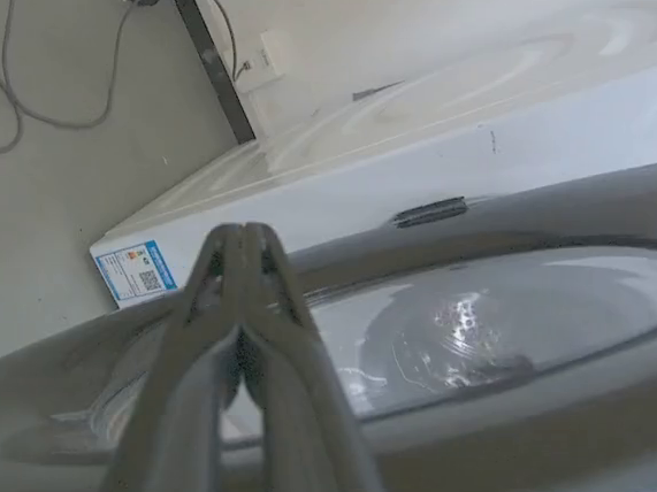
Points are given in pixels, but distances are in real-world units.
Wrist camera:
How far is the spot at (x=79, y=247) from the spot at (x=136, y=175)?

Around 17.0 centimeters.

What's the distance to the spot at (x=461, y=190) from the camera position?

Around 60.4 centimeters.

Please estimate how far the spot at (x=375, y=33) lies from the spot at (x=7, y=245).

Around 70.9 centimeters.

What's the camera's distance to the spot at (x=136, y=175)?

Around 85.0 centimeters.

